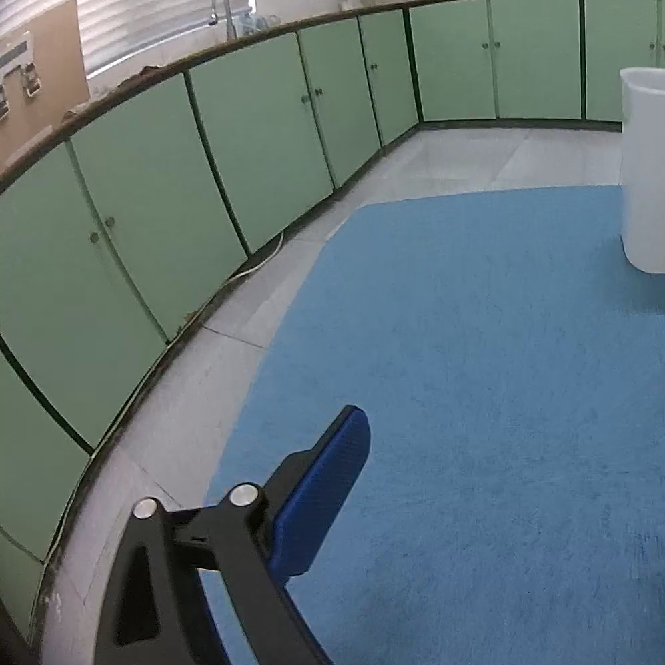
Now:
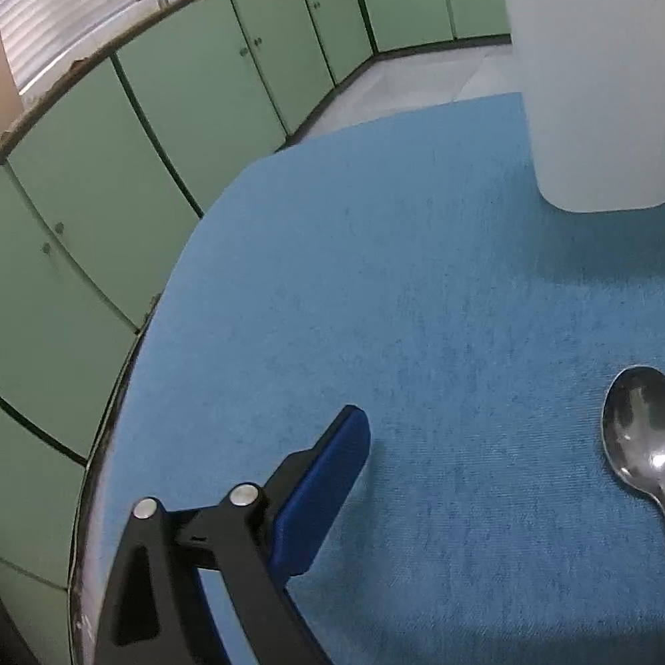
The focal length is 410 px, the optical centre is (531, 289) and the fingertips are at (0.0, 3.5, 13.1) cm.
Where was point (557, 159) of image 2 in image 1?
[642, 236]
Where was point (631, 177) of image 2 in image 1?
out of view
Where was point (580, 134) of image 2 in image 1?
[660, 220]
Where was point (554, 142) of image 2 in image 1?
[643, 223]
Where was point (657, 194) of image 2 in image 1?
out of view
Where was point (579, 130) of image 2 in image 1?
[659, 217]
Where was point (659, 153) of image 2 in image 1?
out of view
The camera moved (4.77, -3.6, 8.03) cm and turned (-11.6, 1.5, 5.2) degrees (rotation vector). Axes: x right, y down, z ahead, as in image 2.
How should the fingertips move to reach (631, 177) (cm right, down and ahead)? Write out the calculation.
In image 1: out of view, so can't triangulate
Depth by eye ≈ 15.6 cm
Right of the camera ≈ 4.0 cm
Down from the camera ≈ -4.4 cm
Offset = (right, down, depth) - fingertips = (4.0, -4.4, 15.6) - (0.0, 3.5, 13.1) = (4.0, -7.9, 2.5) cm
Between the fingers? no
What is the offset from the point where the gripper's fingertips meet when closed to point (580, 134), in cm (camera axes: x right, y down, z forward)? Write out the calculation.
In image 1: (660, 220)
Lens distortion: too large to triangulate
Depth by eye ≈ 13.9 cm
Right of the camera ≈ 1.7 cm
Down from the camera ≈ -5.6 cm
Offset = (right, down, depth) - fingertips = (1.7, -5.6, 13.9) - (0.0, 3.5, 13.1) = (1.7, -9.1, 0.8) cm
Between the fingers? no
